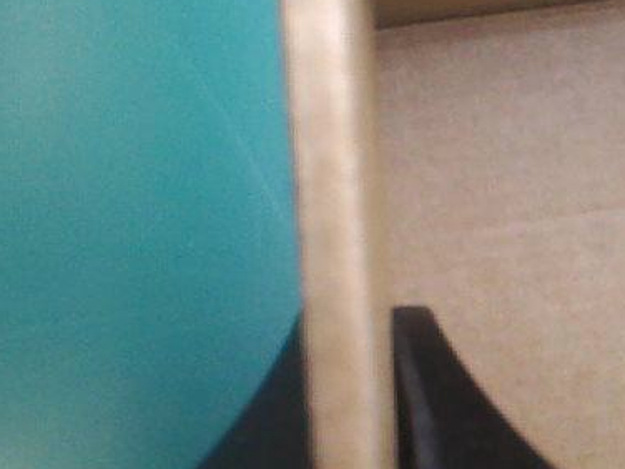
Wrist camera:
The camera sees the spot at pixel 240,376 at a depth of 0.299 m.
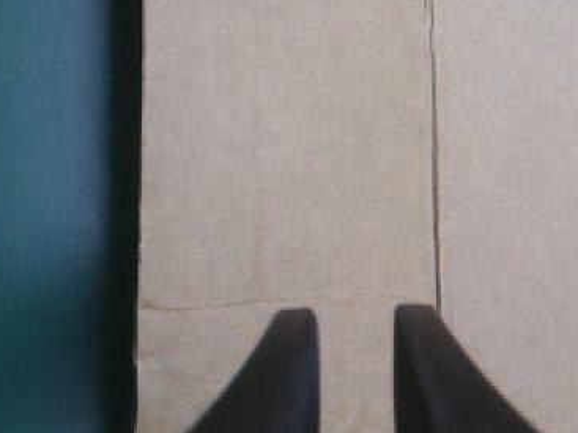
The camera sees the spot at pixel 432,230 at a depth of 0.231 m.
